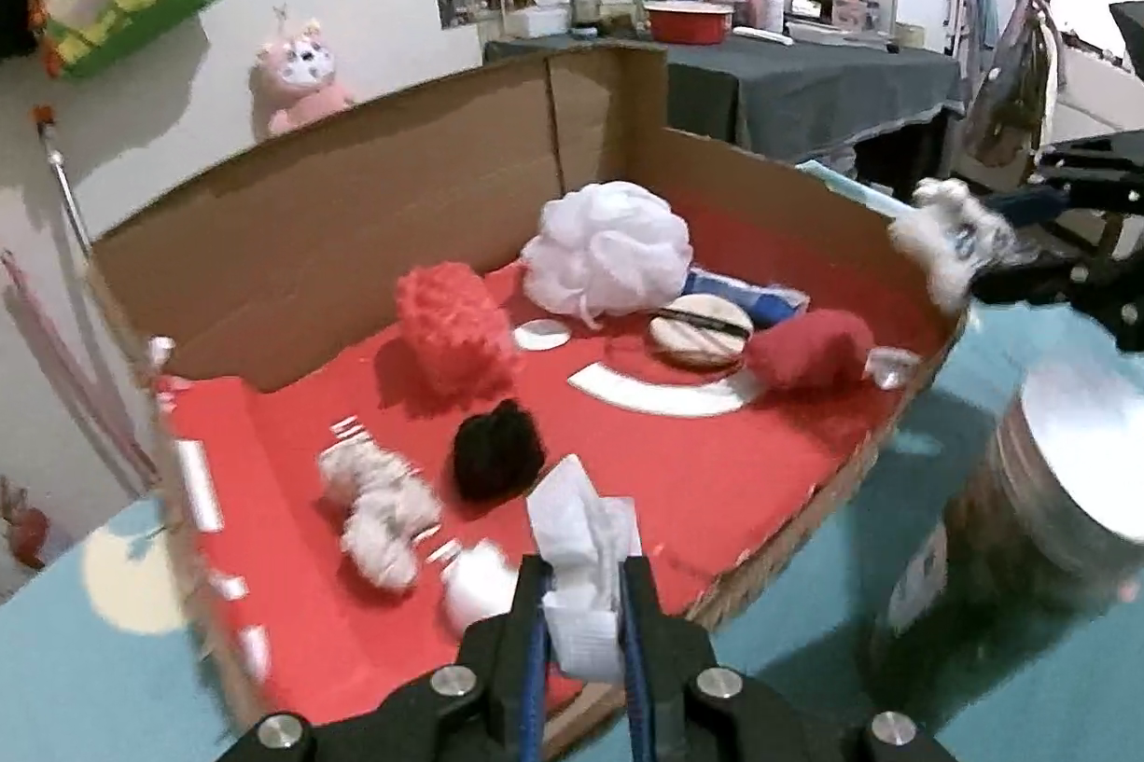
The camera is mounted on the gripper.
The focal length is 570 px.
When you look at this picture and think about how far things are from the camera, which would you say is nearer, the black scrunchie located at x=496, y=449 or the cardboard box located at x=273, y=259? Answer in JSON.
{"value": "black scrunchie"}
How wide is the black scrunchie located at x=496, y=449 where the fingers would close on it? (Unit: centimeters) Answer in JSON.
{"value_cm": 3.7}
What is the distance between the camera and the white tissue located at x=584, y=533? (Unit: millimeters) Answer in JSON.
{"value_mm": 111}
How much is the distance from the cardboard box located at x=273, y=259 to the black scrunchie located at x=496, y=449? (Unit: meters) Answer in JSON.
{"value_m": 0.165}
